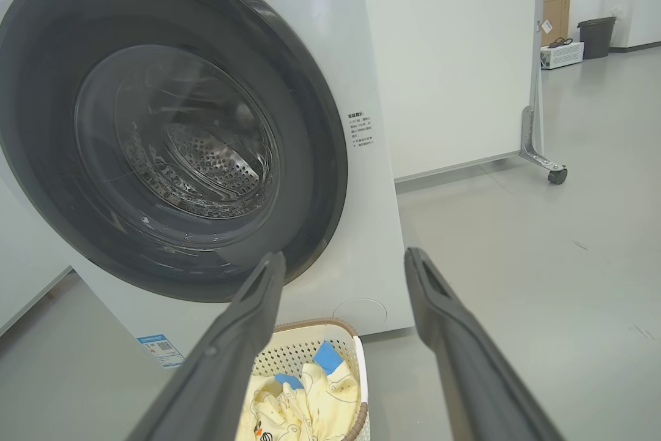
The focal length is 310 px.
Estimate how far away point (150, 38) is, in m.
0.343
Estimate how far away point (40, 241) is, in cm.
106.9
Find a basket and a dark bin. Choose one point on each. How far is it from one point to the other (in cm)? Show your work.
Basket: at (298, 339), depth ~ 55.4 cm
Dark bin: at (595, 28), depth ~ 249.7 cm
Gap across the image ~ 288.7 cm
Depth gap = 249.7 - 55.4 = 194.3 cm
Distance = sqrt(gap across the image**2 + depth gap**2) = sqrt(288.7**2 + 194.3**2) = 348.0 cm
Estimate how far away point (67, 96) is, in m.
0.375
